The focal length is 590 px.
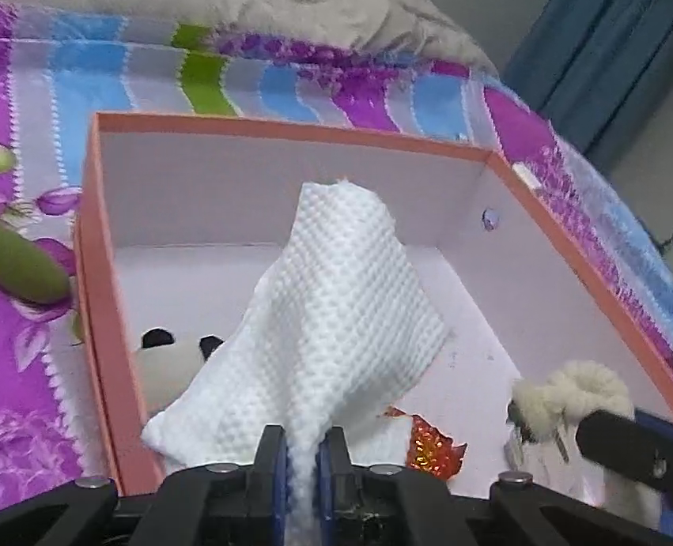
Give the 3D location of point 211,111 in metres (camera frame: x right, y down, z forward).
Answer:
(-0.125, -0.166, 0.578)

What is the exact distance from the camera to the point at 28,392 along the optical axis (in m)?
0.311

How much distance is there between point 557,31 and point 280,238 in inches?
86.47

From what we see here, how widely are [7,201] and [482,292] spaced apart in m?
0.403

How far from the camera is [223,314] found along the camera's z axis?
1.349 feet

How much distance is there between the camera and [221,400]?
158 millimetres

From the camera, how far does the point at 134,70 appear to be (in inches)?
21.98

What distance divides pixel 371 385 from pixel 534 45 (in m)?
2.464

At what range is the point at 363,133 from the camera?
1.421ft

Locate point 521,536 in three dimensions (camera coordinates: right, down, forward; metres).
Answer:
(0.028, 0.039, 0.080)

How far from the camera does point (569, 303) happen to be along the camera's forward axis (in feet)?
1.419

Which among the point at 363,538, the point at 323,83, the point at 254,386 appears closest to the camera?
the point at 363,538

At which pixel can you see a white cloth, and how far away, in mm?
(338, 314), 164 mm

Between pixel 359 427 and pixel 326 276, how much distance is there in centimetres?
4.4

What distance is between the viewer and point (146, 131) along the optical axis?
1.166 feet

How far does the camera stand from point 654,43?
73.03 inches

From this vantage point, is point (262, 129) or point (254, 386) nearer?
point (254, 386)

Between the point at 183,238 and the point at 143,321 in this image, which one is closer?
the point at 143,321

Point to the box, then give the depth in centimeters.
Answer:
(306, 132), 41.1 centimeters
